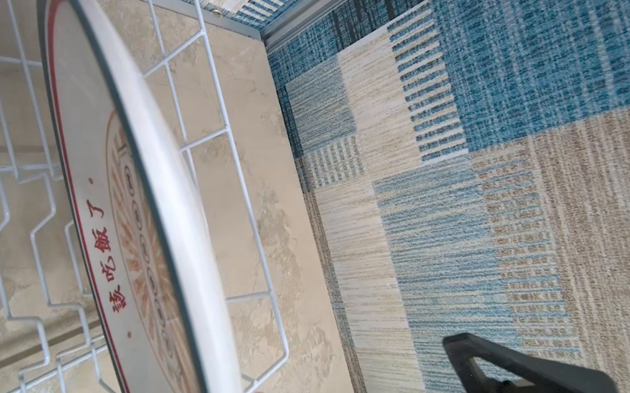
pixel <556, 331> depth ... 52 centimetres
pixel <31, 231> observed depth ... 23 centimetres
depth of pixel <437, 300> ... 58 centimetres
